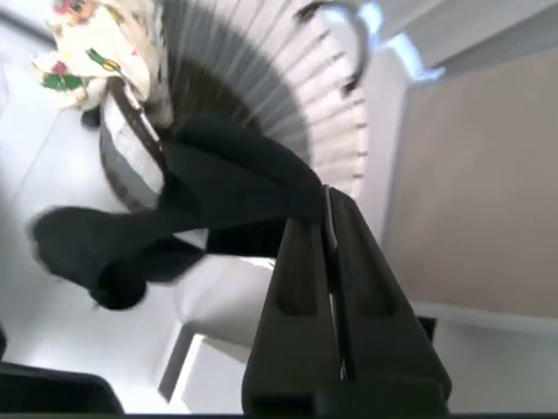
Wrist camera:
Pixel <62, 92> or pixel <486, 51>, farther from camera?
pixel <486, 51>

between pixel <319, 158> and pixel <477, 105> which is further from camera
pixel <477, 105>

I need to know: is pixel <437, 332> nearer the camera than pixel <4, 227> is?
no

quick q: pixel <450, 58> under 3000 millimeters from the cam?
yes

